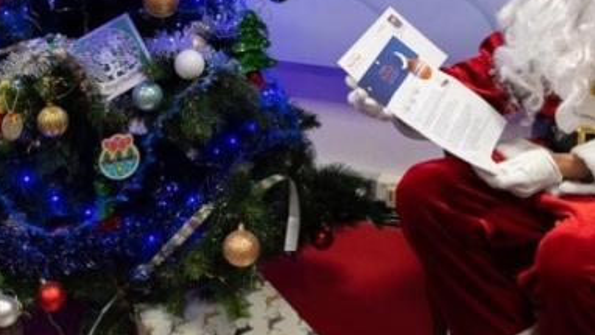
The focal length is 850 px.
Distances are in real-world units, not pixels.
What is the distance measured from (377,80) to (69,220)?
2.95 ft

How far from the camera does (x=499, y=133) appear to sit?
2.07m

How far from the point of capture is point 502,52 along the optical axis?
2138 mm

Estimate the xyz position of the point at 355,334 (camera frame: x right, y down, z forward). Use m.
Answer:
(0.17, 0.48, 2.46)

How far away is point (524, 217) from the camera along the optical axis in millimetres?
1989

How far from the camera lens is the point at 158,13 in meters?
1.94

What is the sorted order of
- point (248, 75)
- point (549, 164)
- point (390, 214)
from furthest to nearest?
point (390, 214), point (248, 75), point (549, 164)

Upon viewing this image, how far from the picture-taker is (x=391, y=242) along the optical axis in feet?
9.59

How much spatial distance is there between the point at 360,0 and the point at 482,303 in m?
1.14

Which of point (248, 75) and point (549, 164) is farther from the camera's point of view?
point (248, 75)

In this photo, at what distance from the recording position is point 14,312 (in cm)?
204

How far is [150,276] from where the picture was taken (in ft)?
7.12

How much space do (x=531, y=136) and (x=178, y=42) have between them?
38.4 inches

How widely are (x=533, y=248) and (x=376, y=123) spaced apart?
107 cm

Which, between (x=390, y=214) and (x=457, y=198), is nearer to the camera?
(x=457, y=198)

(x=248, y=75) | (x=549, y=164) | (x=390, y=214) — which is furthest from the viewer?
(x=390, y=214)

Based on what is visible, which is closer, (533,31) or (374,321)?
(533,31)

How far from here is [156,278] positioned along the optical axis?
7.13 ft

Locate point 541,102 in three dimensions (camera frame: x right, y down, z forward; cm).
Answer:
(60, -16, 210)

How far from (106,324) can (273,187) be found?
566 mm

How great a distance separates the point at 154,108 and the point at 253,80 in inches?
14.5

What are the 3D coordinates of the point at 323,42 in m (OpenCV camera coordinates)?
(0.08, -0.41, 2.81)

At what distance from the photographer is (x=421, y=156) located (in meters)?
2.95
